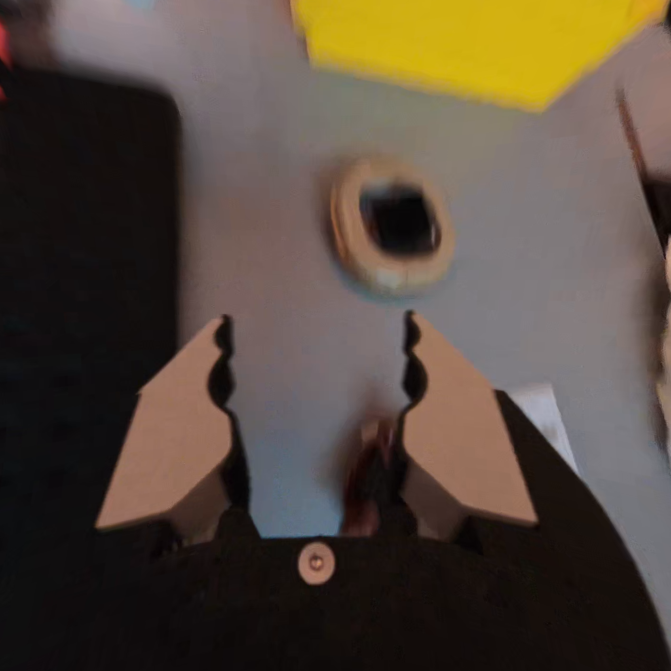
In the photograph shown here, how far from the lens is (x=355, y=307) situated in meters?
0.241

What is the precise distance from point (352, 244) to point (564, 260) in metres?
0.234

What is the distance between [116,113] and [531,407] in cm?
36.4

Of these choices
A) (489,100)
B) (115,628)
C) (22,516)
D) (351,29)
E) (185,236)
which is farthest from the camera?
(489,100)

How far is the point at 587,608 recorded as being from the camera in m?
0.049

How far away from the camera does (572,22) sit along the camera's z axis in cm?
27.7

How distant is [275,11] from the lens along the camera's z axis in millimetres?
284

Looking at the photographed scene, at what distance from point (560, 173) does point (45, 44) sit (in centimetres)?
46.0

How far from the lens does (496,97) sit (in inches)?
13.57

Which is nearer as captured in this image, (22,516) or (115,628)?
(115,628)

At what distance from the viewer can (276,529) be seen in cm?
18.8

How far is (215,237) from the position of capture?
0.221m

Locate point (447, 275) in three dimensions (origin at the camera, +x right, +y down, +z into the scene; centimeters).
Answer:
(9.4, -5.0, 27.5)

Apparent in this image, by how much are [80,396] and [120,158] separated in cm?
14.3

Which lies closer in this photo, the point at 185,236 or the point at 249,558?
the point at 249,558

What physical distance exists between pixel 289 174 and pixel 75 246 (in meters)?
0.154

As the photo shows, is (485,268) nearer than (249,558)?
No

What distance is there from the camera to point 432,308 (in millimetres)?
262

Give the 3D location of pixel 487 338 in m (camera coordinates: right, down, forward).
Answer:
(0.126, 0.003, 0.271)

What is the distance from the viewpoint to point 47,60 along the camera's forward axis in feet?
0.695

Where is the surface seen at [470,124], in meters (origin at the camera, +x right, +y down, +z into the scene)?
(0.134, -0.209, 0.328)

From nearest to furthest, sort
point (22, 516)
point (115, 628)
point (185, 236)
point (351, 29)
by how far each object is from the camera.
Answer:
point (115, 628) → point (22, 516) → point (185, 236) → point (351, 29)

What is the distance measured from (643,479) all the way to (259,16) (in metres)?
0.515
